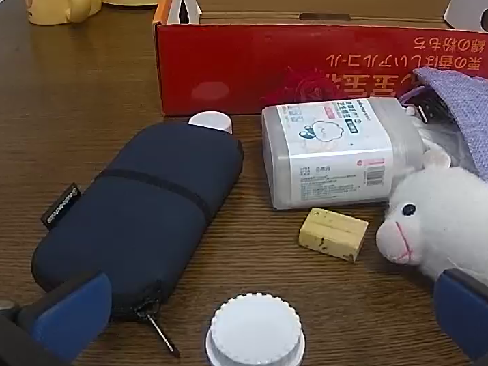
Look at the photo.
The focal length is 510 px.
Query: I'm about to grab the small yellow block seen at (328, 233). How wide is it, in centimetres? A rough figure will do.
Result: 3 centimetres.
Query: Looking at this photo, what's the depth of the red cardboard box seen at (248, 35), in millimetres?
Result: 331 millimetres.
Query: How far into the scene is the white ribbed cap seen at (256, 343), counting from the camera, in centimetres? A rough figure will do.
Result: 19 centimetres.
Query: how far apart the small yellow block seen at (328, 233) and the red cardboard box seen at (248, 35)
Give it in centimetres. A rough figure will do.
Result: 15 centimetres.
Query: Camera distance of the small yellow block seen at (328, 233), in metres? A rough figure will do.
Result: 0.25 metres.
